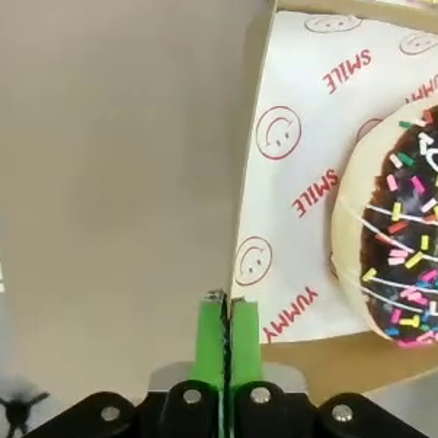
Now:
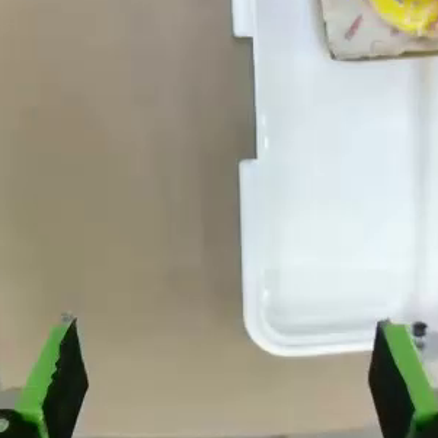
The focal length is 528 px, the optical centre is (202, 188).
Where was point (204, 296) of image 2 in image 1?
[229, 249]
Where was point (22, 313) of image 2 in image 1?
[42, 274]
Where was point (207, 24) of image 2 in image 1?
out of view
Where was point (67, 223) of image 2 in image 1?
[94, 178]
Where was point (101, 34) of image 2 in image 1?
out of view
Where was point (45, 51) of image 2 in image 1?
[77, 5]
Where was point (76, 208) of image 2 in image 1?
[104, 163]
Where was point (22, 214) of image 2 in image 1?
[47, 170]
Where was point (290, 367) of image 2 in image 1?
hidden
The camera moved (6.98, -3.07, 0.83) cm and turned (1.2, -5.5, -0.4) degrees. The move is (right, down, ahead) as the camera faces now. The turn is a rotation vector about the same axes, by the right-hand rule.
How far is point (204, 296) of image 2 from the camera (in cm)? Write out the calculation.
In image 1: (229, 249)
Lens distortion: small
Without the rotation = (229, 249) rotated by (-1.2, 5.5, 0.4) degrees = (280, 261)
Shift in x = 280 - 204 = 76 px
Pixels from centre = 280 - 202 = 78 px
Depth = (focal length × move right - pixels from centre × move ahead) / shift = (528 × 6.98 - 78 × 0.83) / 76 = (3685.44 - 64.74) / 76 = 3620.7 / 76 = 47.6 cm
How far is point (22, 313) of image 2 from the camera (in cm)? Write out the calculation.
In image 1: (42, 274)
Lens distortion: too large to triangulate
Estimated depth ≈ 48.5 cm
